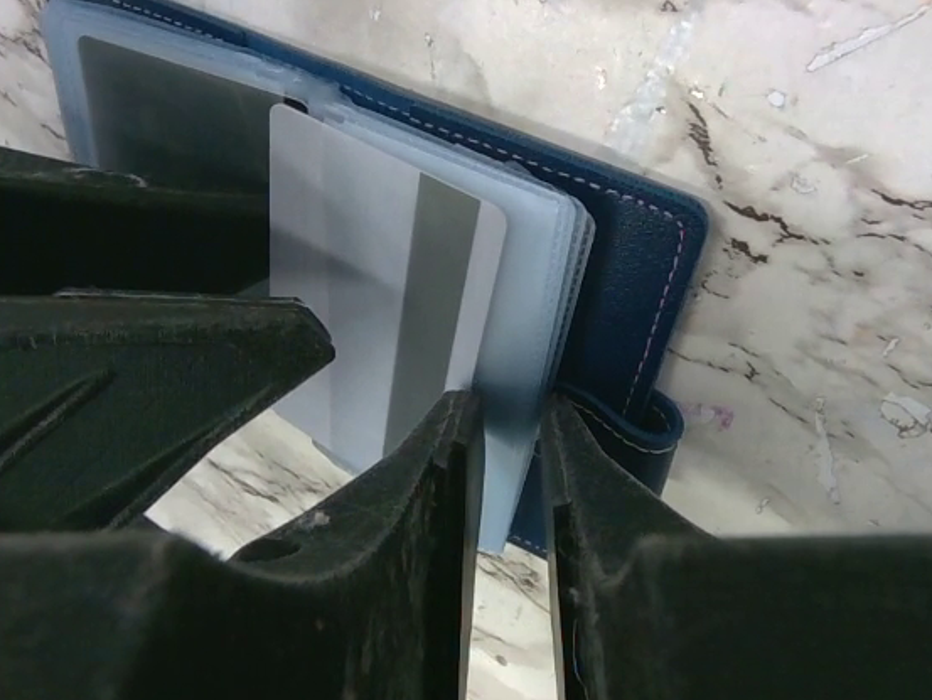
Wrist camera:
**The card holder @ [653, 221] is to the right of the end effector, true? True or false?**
true

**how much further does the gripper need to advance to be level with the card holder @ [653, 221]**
0.5 inches

